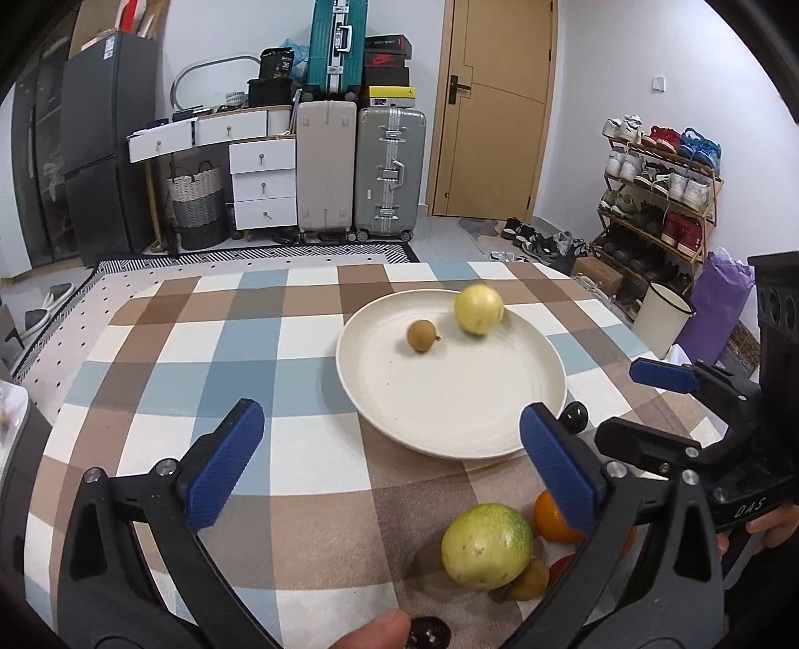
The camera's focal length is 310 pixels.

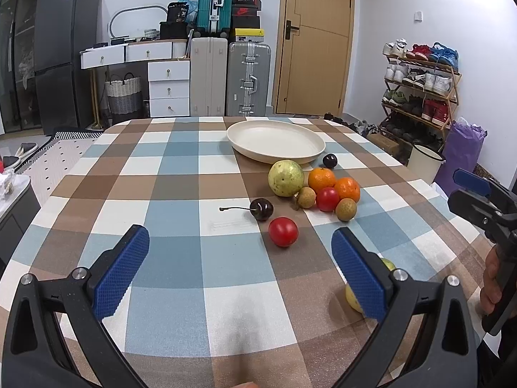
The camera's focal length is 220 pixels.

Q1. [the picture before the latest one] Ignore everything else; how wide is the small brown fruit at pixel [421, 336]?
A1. Approx. 2.9 centimetres

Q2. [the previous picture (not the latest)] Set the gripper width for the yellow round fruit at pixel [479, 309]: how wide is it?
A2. Approx. 5.0 centimetres

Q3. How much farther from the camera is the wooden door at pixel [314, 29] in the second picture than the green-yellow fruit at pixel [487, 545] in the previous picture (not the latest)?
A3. 201.0 centimetres

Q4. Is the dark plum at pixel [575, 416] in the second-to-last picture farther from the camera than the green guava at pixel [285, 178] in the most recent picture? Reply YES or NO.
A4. NO

